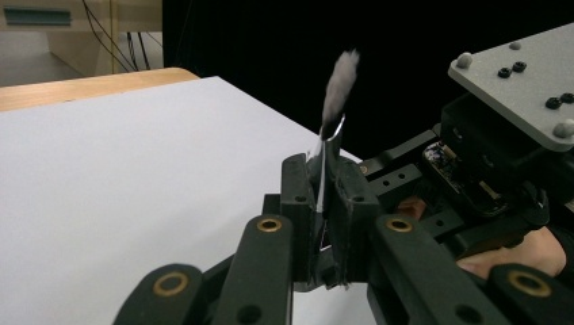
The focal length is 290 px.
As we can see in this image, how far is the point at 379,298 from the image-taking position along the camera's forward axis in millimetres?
70

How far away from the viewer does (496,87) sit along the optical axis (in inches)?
4.65

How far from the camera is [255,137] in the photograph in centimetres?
44.5

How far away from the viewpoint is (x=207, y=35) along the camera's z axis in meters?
1.41

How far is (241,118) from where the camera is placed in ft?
1.57

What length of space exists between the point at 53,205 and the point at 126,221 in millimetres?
63

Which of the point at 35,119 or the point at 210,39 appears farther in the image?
the point at 210,39

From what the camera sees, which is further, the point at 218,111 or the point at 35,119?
the point at 218,111

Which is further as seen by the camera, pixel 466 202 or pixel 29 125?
pixel 29 125

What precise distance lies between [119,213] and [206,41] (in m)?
1.34

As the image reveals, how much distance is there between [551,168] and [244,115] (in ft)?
1.38

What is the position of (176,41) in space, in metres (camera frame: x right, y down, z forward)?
(-0.522, -0.572, 1.378)

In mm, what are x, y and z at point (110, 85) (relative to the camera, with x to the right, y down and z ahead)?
(-292, -127, 481)

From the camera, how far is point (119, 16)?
55.51 inches

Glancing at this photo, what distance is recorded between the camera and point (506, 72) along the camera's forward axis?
0.12 metres

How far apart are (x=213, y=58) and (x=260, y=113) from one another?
106.8cm

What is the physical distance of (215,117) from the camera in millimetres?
460

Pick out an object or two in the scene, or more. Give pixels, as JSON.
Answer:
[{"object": "pale soft bristles", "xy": [340, 85]}]
